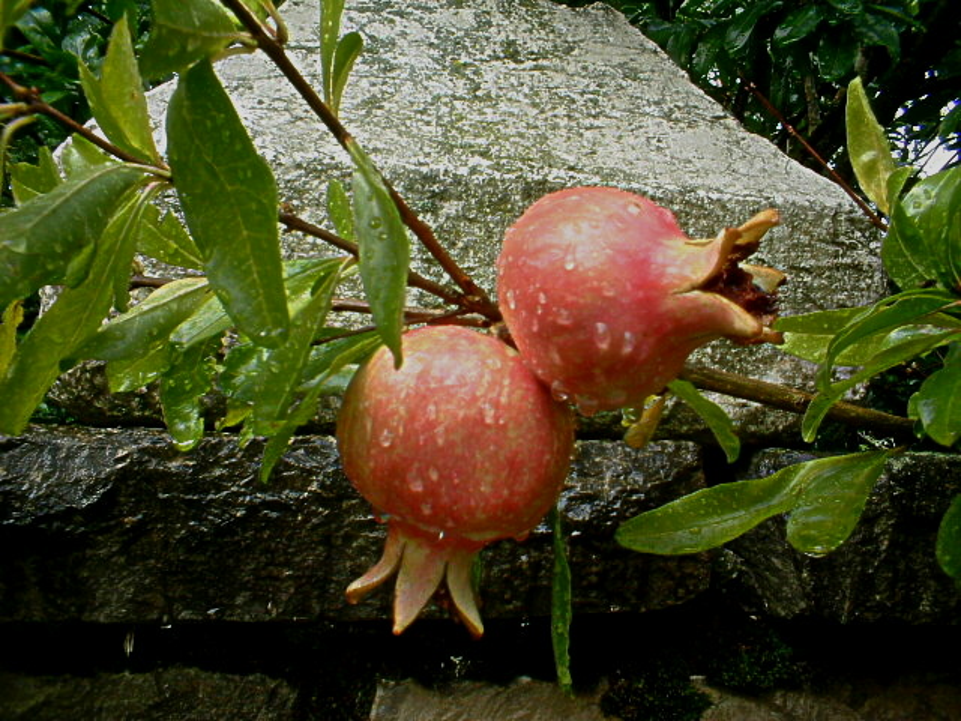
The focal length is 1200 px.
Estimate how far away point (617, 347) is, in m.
0.302
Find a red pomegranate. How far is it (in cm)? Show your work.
Position in the image: (451, 461)
Edges: (403, 630), (472, 332)
Size in pixels = √((472 - 403)² + (630 - 332)²) = 306 px
True size ≈ 8.0 cm
Distance from the camera = focal length × true size / size in pixels = 1200 × 8.0 / 306 = 31.4 cm
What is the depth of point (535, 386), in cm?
32.1
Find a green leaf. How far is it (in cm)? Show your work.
Position in the image: (227, 203)
Edges: (191, 68), (269, 344)
Size in pixels = √((269 - 191)² + (344 - 68)²) = 287 px
True size ≈ 7.0 cm
Distance from the camera = focal length × true size / size in pixels = 1200 × 7.0 / 287 = 29.3 cm
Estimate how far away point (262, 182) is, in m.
0.294
